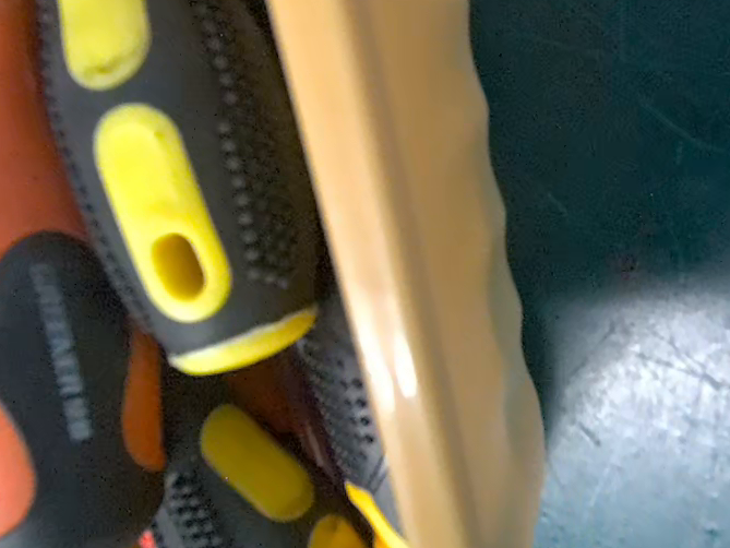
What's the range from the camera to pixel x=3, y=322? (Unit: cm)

Looks like 9.5 cm.

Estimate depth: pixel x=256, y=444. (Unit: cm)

It's 11.3 cm away.

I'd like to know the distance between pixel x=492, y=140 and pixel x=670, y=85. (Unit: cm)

Roughly 2.9 cm.

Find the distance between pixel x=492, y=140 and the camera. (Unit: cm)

The depth is 11.8 cm.

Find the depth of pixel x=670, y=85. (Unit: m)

It's about 0.105 m away.

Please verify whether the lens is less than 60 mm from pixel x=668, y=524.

No.

